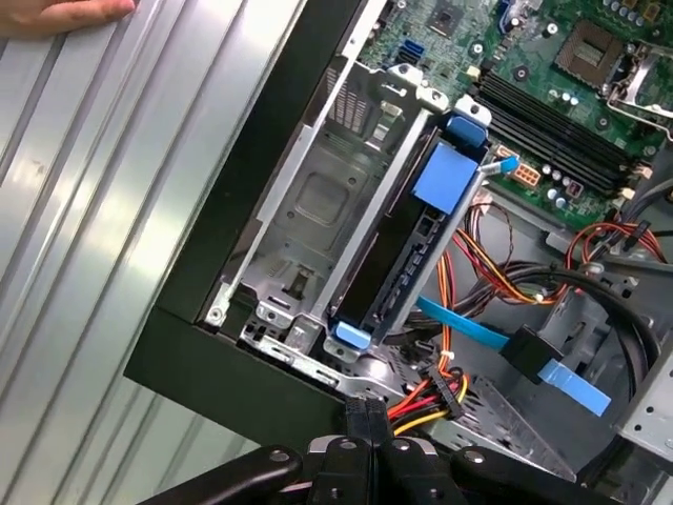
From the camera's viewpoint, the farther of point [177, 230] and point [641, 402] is point [177, 230].
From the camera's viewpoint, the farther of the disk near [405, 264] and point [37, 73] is point [37, 73].
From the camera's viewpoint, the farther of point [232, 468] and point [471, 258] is point [471, 258].
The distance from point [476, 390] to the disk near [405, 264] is 188 mm.
